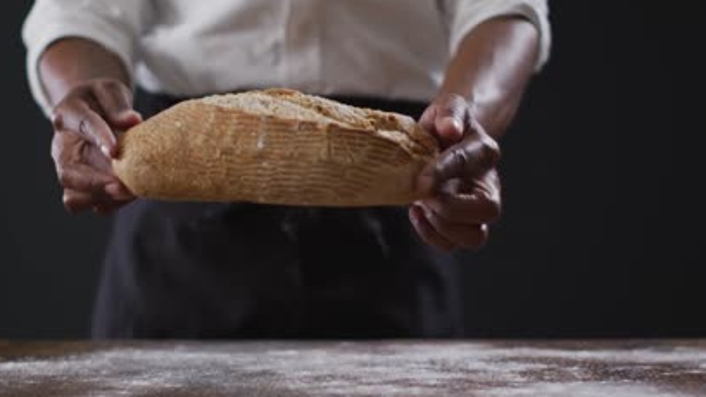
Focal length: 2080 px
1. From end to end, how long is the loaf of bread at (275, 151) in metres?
0.26
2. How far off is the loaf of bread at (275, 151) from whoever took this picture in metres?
1.73
